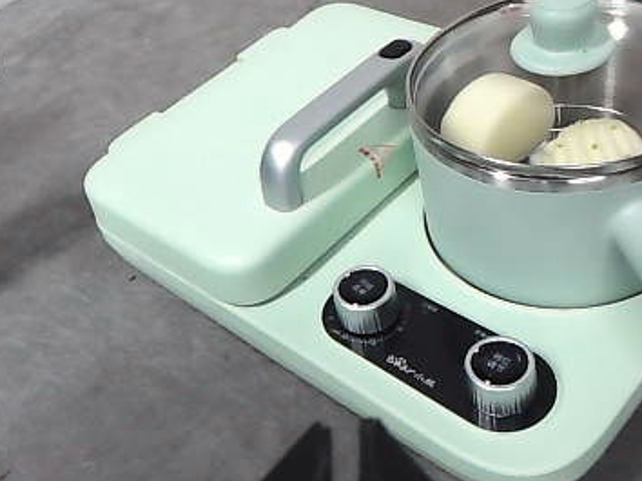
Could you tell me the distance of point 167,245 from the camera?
0.470 metres

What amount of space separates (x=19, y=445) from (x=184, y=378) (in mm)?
103

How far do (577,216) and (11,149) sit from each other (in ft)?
1.722

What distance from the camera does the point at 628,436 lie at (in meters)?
0.418

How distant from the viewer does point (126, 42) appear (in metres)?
0.825

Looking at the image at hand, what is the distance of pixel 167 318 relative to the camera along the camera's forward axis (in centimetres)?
54.0

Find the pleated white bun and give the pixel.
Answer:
(593,142)

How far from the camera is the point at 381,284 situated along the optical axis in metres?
0.424

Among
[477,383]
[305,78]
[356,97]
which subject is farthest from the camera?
[305,78]

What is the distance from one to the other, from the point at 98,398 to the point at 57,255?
0.148 meters

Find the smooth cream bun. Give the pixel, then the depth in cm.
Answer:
(494, 117), 43.3 cm

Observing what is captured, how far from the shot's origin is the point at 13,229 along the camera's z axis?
25.19 inches

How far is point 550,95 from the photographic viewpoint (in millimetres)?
437

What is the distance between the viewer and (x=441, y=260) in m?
0.456

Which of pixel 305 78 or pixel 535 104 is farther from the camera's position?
pixel 305 78

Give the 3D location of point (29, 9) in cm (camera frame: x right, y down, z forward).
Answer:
(-32.0, -25.4, 91.7)

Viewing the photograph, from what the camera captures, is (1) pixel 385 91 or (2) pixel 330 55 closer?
(1) pixel 385 91

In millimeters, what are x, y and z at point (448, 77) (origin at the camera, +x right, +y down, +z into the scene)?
(71, -90, 453)

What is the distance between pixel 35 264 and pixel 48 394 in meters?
0.128
